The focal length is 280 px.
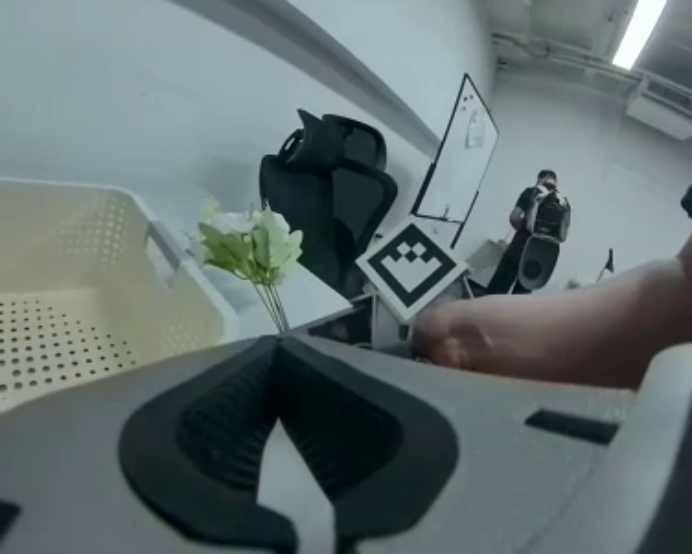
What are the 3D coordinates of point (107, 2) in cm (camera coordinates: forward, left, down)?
(34.4, 64.7, -75.4)

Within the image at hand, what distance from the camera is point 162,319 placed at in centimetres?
21.5

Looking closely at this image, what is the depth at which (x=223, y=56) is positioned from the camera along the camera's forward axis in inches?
28.85

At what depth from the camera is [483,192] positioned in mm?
3715

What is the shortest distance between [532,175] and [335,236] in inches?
141.24

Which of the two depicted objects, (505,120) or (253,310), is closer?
(253,310)

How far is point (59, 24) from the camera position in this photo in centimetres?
28.4

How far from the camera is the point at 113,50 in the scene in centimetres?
44.8

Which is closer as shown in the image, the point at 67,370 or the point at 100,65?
the point at 67,370

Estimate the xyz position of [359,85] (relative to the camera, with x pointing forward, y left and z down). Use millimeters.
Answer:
(1401, -129, -1106)

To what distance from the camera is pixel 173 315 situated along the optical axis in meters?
0.20

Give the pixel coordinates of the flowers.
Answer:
(249,245)

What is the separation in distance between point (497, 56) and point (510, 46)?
0.38m

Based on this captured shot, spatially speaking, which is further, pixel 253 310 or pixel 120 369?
pixel 253 310

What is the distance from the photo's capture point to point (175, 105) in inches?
28.00

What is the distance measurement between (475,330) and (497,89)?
15.205ft

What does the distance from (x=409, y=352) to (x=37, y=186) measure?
37.4cm

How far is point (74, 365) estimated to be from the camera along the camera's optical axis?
7.64 inches
